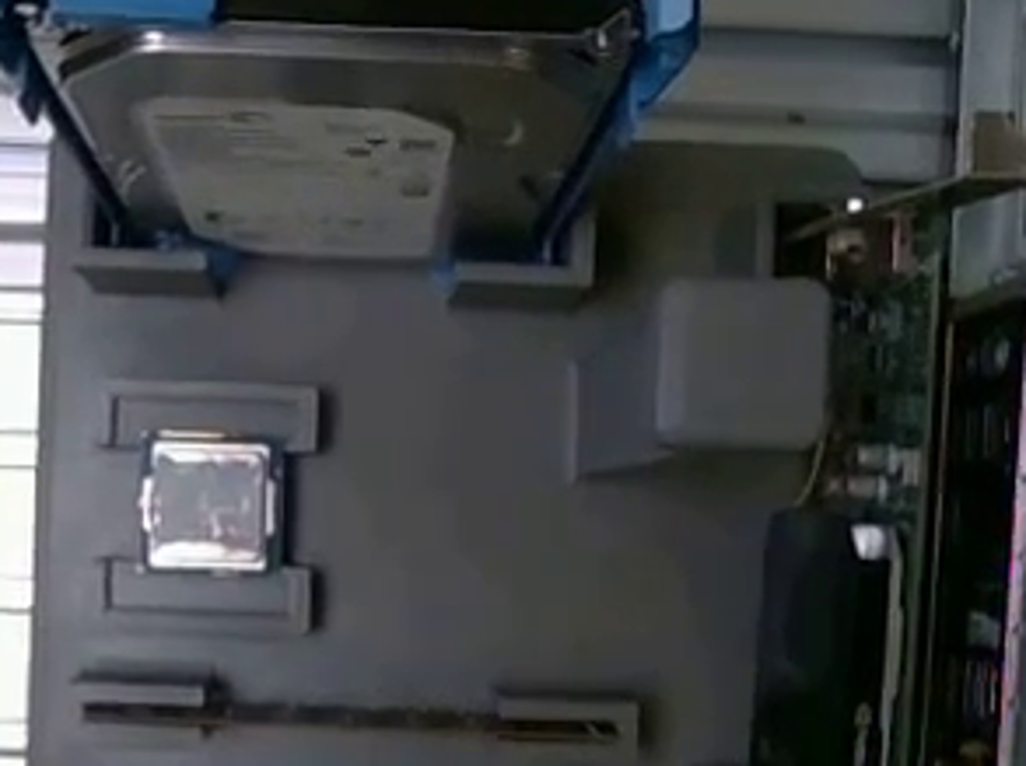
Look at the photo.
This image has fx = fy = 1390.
### Would it be wrong to say the hard drive is in the left half of the picture?
no

### Which half of the picture (left or right) would you mask so that the hard drive disappears?
left

### Of the statements the small silver chip at (x=208, y=487) is nearer or the hard drive is nearer, regarding closeness to the lens, which one holds?
the hard drive is nearer

### If the image is covered over from the top downward, is the small silver chip at (x=208, y=487) hidden before the hard drive?
no

